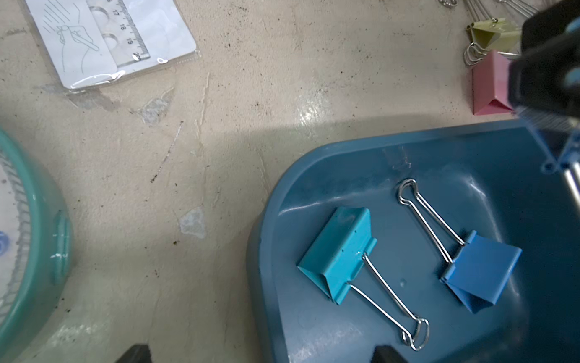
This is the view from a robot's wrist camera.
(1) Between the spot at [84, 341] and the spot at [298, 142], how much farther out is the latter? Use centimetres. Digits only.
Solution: 7.2
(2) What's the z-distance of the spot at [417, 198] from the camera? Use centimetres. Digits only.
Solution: 22.2
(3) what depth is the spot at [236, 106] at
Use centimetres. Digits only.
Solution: 18.3
